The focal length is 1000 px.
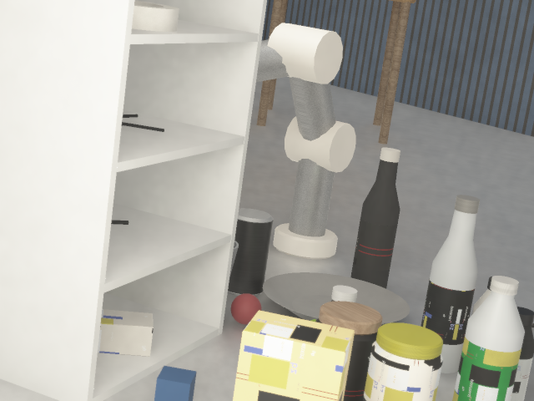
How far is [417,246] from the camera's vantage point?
6.330 ft

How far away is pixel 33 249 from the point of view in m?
1.068

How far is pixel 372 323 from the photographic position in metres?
1.105

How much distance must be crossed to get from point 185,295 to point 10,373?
0.994 feet

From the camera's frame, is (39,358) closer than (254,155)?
Yes

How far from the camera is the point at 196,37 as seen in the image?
110.6 cm

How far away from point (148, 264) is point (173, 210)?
8.36 inches

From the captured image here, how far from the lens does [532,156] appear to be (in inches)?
127.91

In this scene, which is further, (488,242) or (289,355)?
(488,242)

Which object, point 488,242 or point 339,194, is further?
point 339,194

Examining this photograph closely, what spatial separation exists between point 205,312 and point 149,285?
0.299 ft

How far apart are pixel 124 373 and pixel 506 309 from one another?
1.441 ft

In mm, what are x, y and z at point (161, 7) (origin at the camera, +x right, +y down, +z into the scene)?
(-115, -210, 1090)

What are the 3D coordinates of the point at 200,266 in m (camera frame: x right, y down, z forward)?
(-0.088, 0.088, 1.331)

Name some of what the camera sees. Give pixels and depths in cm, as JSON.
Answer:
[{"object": "bottle", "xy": [491, 347], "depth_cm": 110.8}]

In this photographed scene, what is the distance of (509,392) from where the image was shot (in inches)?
44.47

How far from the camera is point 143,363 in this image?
3.888ft

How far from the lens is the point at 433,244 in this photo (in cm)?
196.5
